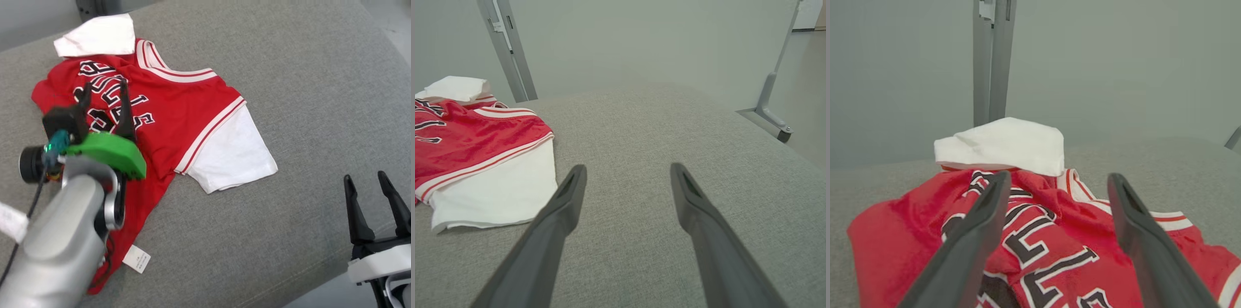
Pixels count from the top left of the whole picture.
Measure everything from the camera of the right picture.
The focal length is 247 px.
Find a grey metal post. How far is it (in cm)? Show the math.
Location: (993, 58)
Edge pixels: (972, 60), (1010, 60)
Span in the image = 1010 − 972 = 38 px
Actual span ≈ 7.6 cm
Depth = focal length × actual span ÷ span in the image = 247 × 7.6 ÷ 38 = 49.4 cm
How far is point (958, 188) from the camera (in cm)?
19.2
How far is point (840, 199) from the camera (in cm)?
21.2
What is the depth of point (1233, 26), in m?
0.658
